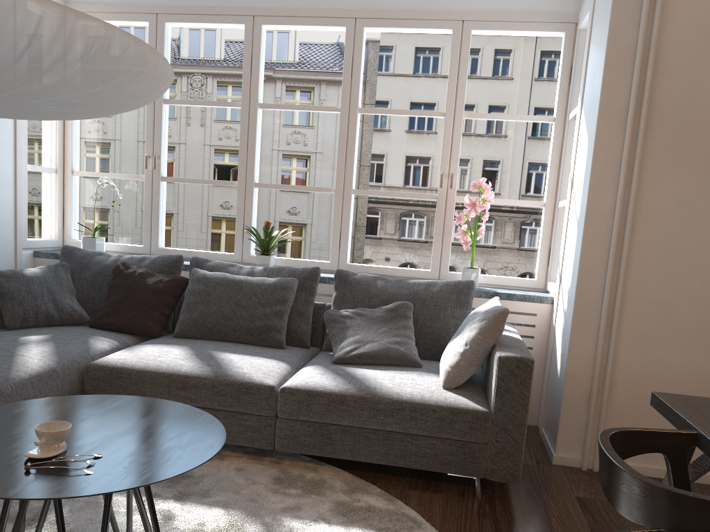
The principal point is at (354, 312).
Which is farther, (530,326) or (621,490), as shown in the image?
(530,326)

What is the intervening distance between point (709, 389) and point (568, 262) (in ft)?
3.05

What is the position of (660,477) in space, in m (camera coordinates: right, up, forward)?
(1.54, -0.84, 3.09)

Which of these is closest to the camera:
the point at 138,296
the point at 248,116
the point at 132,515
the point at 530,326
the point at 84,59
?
the point at 84,59

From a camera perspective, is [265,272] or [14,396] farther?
[265,272]

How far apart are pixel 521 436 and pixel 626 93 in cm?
170

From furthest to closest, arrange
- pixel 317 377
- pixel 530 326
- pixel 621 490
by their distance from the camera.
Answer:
pixel 530 326
pixel 317 377
pixel 621 490

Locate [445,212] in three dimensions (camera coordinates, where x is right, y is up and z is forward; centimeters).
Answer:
(60, 66, 405)

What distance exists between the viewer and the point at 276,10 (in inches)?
159

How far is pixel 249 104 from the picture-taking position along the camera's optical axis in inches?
164

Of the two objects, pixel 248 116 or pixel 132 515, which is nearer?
pixel 132 515

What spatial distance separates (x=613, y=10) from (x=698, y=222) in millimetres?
1071

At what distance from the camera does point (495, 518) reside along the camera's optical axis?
2.52 m

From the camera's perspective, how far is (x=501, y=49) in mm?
53807

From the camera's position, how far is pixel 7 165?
3.90 metres

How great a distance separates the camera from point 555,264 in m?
13.1

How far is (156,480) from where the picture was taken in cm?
155

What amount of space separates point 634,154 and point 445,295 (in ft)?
3.90

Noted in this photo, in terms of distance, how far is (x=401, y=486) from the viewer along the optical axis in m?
2.76

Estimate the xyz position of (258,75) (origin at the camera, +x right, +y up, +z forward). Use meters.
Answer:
(-0.65, 1.59, 4.12)

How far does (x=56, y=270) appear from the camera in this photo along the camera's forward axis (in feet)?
12.1

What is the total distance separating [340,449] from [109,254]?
6.91ft

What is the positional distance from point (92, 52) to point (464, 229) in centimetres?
272
